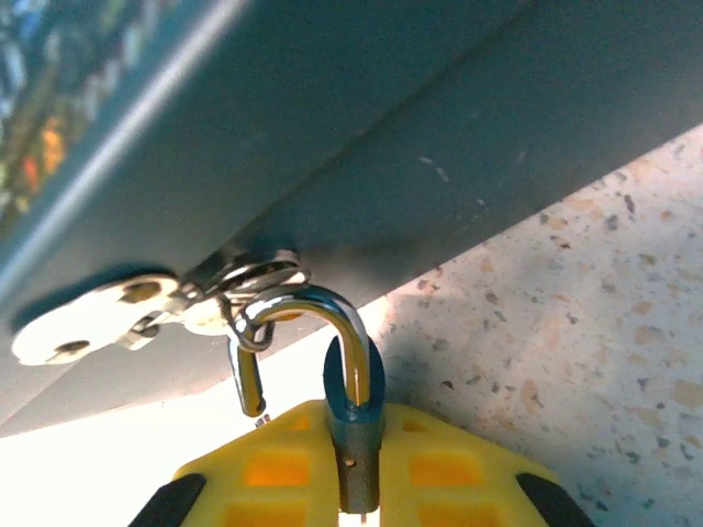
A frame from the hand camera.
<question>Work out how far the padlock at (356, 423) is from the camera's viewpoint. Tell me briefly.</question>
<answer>I'd estimate 7.0 centimeters.</answer>
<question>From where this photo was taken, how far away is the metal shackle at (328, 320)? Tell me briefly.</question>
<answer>It's 6.7 centimeters away.</answer>
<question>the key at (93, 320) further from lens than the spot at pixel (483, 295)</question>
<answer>no</answer>
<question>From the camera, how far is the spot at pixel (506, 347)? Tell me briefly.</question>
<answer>Close to 8.4 centimeters.</answer>
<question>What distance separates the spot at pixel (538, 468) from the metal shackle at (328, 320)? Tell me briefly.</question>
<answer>3.9 centimeters</answer>
